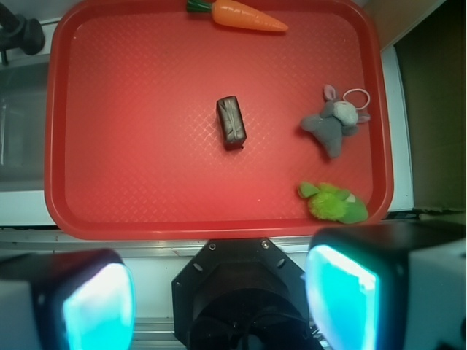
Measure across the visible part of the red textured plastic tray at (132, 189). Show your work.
Actual size: about 40.7 cm
Edge pixels: (47, 119), (387, 119)
Size in the image = 387 - 47 = 340 px
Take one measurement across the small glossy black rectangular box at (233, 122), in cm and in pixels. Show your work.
Actual size: about 2.2 cm
Edge pixels: (220, 125), (242, 120)
Size in the image = sqrt((242 - 220)^2 + (125 - 120)^2) = 23 px
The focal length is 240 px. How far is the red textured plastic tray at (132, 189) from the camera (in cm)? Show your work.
Distance from the camera = focal length * actual size / size in the image = 240 * 40.7 / 340 = 28.7 cm
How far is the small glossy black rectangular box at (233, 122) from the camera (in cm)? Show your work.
Distance from the camera = focal length * actual size / size in the image = 240 * 2.2 / 23 = 23.0 cm
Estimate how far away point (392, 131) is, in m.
0.296
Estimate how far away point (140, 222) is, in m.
0.278
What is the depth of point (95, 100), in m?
0.286
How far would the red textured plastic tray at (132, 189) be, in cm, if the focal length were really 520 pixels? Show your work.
Distance from the camera = focal length * actual size / size in the image = 520 * 40.7 / 340 = 62.2 cm
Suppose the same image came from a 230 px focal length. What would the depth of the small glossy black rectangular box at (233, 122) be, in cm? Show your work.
Distance from the camera = focal length * actual size / size in the image = 230 * 2.2 / 23 = 22.0 cm
